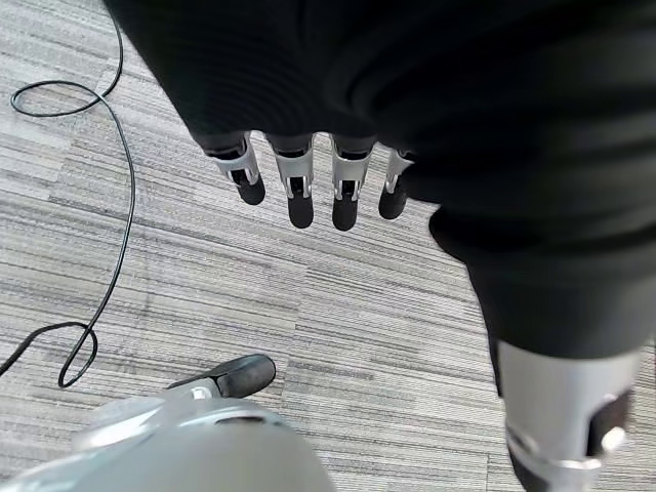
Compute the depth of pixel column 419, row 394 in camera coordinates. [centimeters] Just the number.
64.4
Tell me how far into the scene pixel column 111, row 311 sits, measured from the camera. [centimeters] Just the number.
51.8
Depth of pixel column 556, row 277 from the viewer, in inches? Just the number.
2.1
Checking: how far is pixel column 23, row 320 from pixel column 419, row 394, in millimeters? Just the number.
693
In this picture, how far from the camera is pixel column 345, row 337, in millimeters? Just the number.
615
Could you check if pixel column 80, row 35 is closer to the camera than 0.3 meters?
nope
